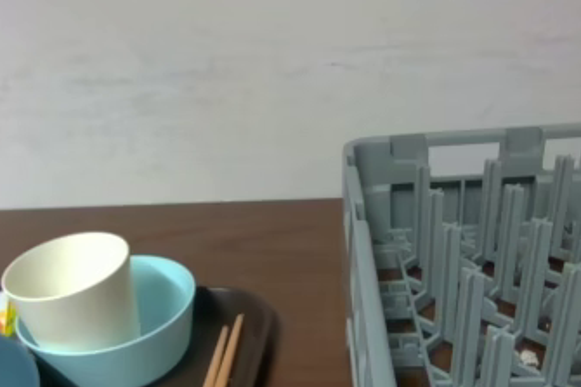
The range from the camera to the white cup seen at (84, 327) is 331 mm.
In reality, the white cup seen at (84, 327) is 66 mm wide.
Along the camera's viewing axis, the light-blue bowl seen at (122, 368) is 347 mm out.
